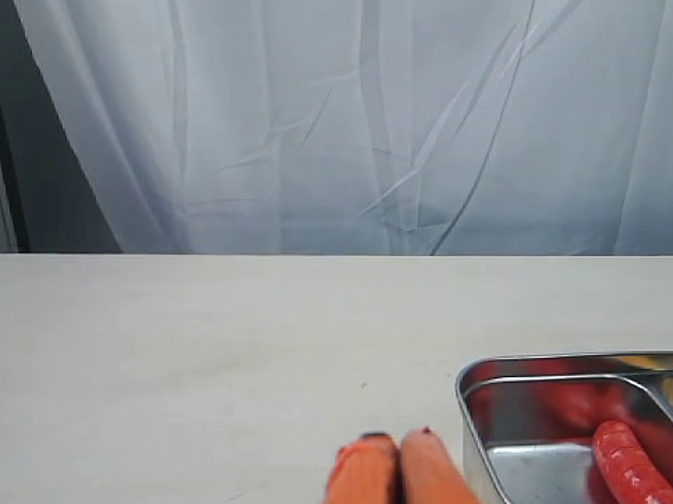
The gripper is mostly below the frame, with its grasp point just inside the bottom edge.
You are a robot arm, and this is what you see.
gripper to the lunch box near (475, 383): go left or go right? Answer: Right, I think.
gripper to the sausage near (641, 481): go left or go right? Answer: Right, I think.
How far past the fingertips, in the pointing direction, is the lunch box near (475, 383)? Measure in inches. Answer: 10.3 in from the fingertips.
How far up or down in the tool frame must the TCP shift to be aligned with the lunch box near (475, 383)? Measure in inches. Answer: You'd move 4.6 in down.
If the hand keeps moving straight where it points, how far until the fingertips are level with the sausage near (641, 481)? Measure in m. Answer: Around 0.215 m to go.
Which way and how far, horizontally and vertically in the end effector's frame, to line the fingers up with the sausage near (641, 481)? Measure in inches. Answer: The gripper should go 5.3 in right and 5.9 in down.
